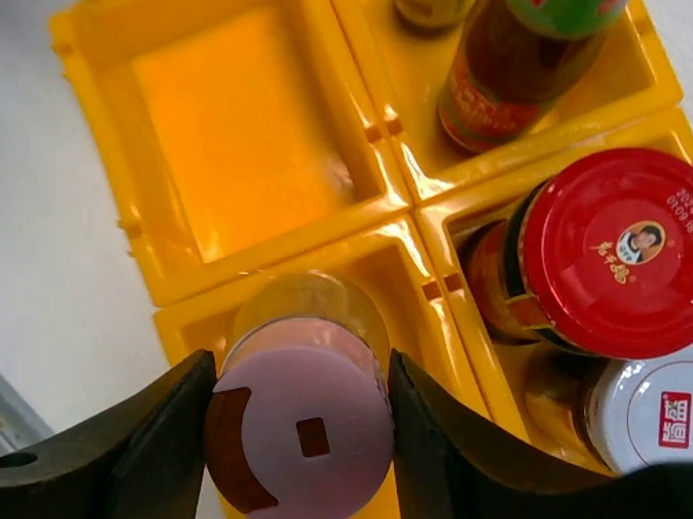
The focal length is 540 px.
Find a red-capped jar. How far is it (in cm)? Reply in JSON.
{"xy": [615, 262], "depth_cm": 16.2}
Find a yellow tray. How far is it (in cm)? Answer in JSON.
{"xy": [212, 75], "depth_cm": 30.8}
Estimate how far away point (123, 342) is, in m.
0.311
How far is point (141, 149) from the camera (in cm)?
26.8
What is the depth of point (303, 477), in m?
0.123
